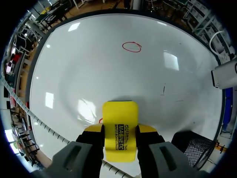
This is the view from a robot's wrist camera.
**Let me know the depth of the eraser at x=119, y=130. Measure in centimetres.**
9.3 centimetres

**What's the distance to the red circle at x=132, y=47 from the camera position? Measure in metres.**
0.147 metres

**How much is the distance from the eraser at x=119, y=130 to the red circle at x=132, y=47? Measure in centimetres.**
15.7 centimetres

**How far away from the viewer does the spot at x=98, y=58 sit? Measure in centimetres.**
14.7 centimetres

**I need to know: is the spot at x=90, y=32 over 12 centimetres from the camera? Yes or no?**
yes

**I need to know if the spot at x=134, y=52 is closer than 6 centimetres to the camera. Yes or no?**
no

